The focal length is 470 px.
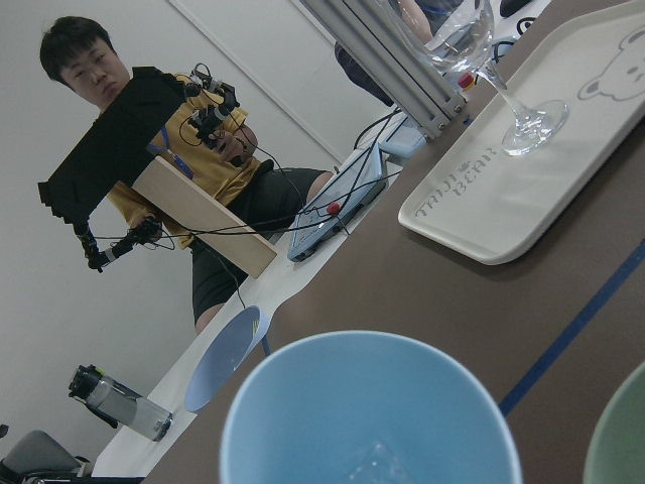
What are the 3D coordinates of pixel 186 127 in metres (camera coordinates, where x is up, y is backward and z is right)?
(0.346, -1.384, -0.402)

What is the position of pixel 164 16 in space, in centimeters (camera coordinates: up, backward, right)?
(109.2, -224.1, -75.8)

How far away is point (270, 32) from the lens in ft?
7.781

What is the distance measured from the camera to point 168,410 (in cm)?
113.5

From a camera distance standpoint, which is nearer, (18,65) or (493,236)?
(493,236)

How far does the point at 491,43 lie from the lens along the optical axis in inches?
16.30

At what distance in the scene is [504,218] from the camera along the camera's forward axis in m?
0.409

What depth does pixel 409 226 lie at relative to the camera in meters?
0.510

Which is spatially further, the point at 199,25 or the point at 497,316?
the point at 199,25

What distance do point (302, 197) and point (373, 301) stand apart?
0.936 m

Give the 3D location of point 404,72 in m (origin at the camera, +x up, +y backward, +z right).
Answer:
(0.221, -0.600, 0.104)

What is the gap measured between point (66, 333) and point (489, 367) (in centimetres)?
256.8

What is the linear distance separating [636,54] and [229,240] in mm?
978

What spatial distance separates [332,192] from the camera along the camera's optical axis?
1.145m

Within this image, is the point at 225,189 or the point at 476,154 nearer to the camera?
the point at 476,154

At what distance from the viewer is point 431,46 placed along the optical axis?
40.9 cm

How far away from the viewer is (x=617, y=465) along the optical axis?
178mm

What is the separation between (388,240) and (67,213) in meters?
0.901

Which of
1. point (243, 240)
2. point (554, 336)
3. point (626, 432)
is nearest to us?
point (626, 432)

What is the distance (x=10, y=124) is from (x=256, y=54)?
3.950 ft

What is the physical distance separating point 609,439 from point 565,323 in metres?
0.125

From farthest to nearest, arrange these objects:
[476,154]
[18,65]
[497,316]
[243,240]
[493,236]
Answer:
1. [18,65]
2. [243,240]
3. [476,154]
4. [493,236]
5. [497,316]

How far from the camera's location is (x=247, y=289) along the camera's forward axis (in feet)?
4.175
